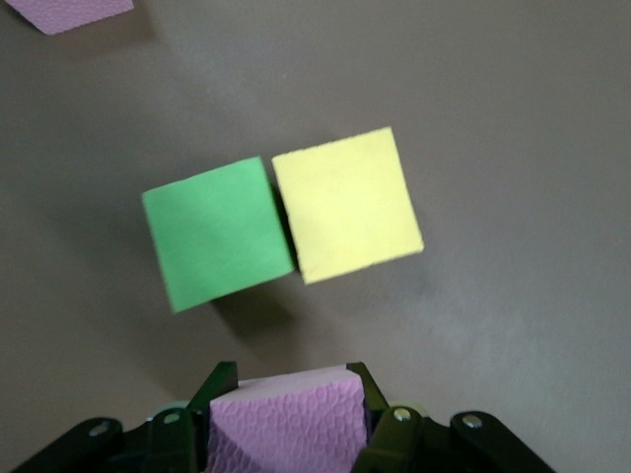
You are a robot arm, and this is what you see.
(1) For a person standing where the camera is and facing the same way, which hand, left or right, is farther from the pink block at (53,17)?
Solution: right
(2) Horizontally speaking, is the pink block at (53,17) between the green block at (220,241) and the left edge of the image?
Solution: yes
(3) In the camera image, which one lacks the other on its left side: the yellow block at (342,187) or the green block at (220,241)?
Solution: the green block
